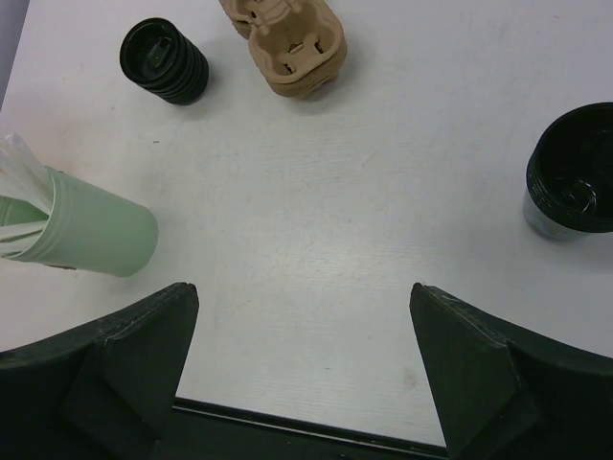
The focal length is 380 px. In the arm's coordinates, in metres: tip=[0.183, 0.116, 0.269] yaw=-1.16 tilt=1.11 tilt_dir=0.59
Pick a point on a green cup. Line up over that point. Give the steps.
Green cup: at (99, 232)
Going straight down, the gripper lands at: (384, 296)
Gap right in the picture ≈ -0.313 m
Gap up in the picture ≈ 0.072 m
Picture right, in the arm's axes = (cos(yaw), sin(yaw)) = (cos(-1.16), sin(-1.16)) = (0.399, -0.917)
Picture up, in the arm's axes = (-sin(yaw), cos(yaw)) = (0.917, 0.399)
Move = gap right · picture right + gap up · picture up = -0.313 · (0.399, -0.917) + 0.072 · (0.917, 0.399) = (-0.059, 0.316) m
Target = tip + move = (0.183, 0.116) + (-0.059, 0.316) = (0.124, 0.432) m
Length of the move = √((-0.059)² + 0.316²) = 0.321 m
Already lined up (within 0.02 m)? 0.321 ≥ 0.02, so no
